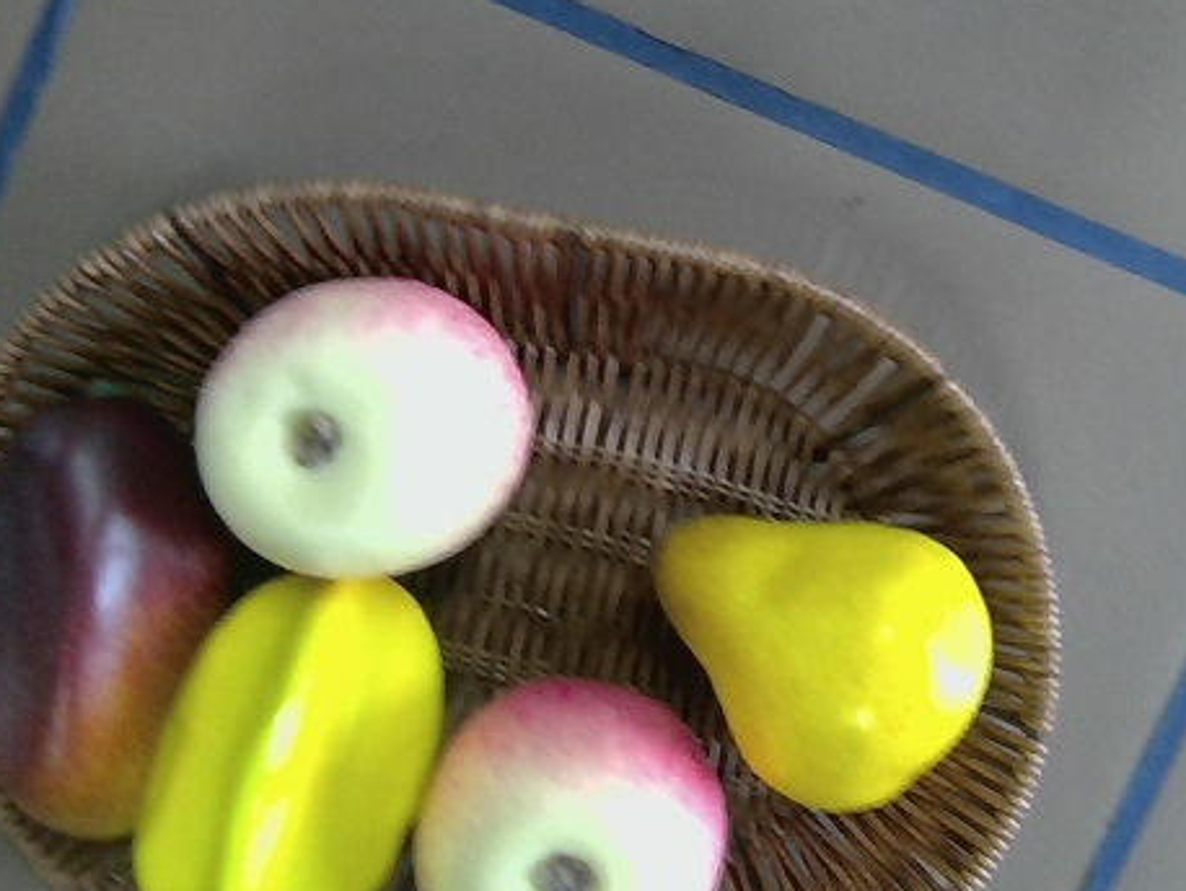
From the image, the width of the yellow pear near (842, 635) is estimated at 69 mm.
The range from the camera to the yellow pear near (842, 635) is 277 mm.
